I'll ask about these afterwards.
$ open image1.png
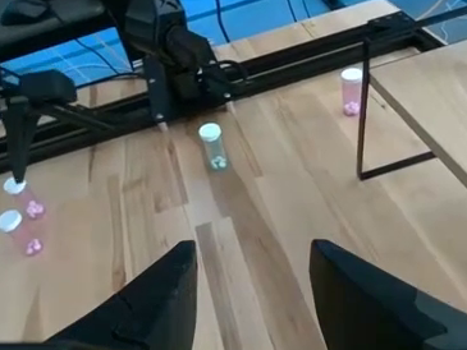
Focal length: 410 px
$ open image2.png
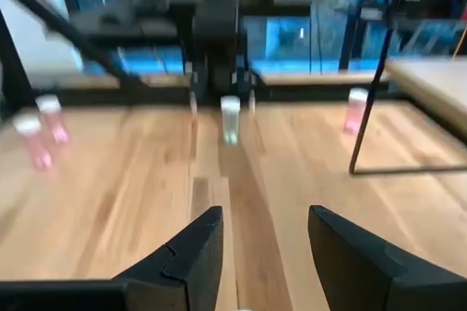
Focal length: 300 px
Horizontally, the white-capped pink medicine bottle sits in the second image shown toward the right.
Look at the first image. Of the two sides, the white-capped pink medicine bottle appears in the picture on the left.
